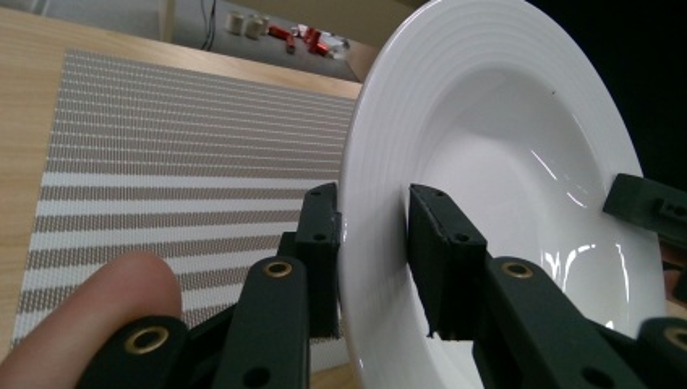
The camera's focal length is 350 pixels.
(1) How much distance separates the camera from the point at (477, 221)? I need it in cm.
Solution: Approximately 16.3 centimeters
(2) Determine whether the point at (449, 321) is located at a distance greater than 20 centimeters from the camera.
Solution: Nope
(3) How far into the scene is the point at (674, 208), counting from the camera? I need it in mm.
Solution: Approximately 179 millimeters
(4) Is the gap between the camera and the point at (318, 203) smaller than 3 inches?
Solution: Nope
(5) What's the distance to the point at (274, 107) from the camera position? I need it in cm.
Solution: Approximately 36.6 centimeters
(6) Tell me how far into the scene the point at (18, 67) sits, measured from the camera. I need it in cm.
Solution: Approximately 25.9 centimeters
